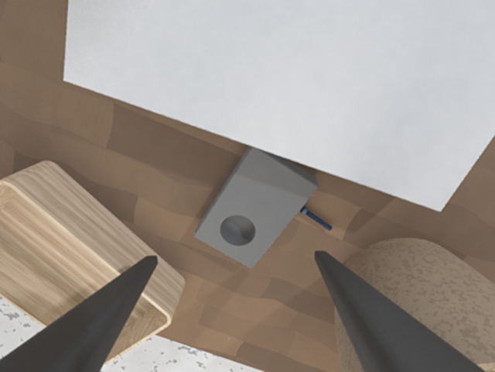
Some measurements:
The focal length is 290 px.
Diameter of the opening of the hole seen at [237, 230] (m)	0.019
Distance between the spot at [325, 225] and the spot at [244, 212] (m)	0.046
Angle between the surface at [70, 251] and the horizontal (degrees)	0
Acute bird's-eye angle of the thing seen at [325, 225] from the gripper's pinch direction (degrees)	37
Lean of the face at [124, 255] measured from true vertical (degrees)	0
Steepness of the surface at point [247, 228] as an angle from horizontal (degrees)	0
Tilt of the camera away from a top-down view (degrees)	24
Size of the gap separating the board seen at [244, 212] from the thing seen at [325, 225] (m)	0.005
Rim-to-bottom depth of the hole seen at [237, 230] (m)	0.008
